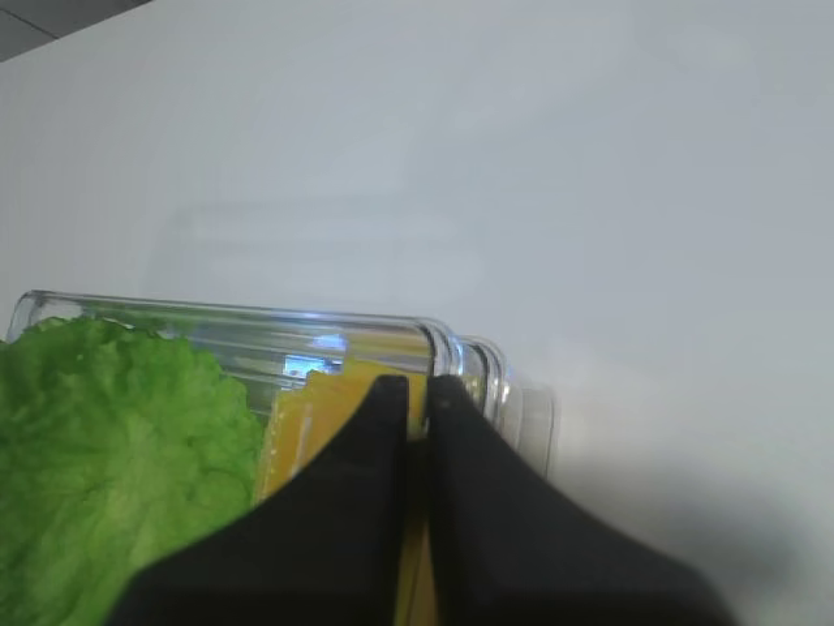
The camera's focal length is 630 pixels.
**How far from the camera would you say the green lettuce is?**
Somewhere near 242mm.

